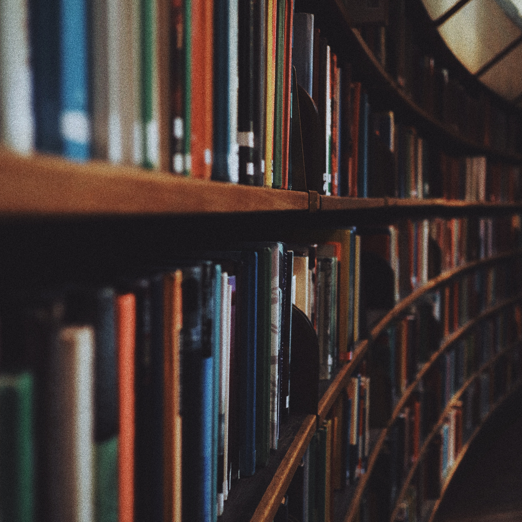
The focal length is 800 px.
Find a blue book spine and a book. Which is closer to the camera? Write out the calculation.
Blue book spine: pixel (248, 368), depth ≈ 94.9 cm
Book: pixel (303, 49), depth ≈ 117.7 cm
Comparison: 94.9 < 117.7
Closer to the camera: blue book spine
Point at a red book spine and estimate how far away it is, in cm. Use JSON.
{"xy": [354, 141], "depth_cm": 148.2}
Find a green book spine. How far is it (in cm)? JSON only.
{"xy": [263, 356], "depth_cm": 98.0}
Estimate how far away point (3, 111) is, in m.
0.58
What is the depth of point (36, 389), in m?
0.61
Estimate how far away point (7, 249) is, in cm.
86.5
